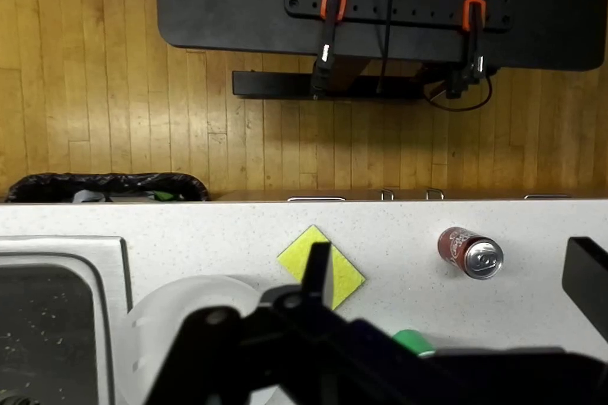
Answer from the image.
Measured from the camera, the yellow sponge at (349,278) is 62.6 cm away.
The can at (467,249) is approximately 5.2 cm in width.
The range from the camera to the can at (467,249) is 55.7 cm.
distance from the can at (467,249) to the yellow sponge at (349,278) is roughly 17.6 cm
